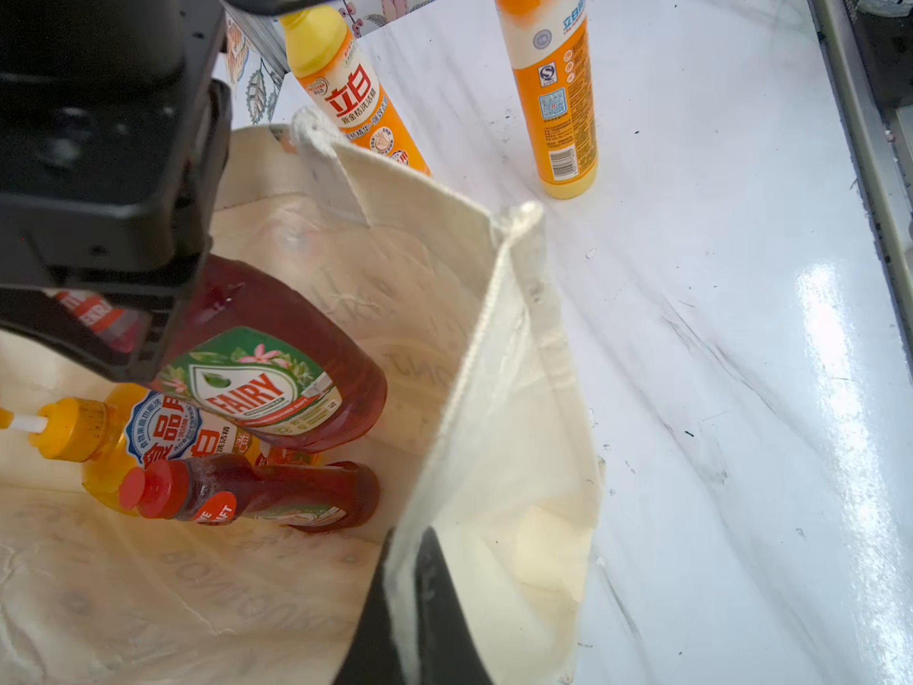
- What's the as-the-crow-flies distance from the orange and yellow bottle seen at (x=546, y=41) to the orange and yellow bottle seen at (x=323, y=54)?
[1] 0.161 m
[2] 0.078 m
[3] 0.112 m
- [1] 0.161 m
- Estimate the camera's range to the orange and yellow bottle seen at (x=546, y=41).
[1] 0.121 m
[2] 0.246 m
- [2] 0.246 m
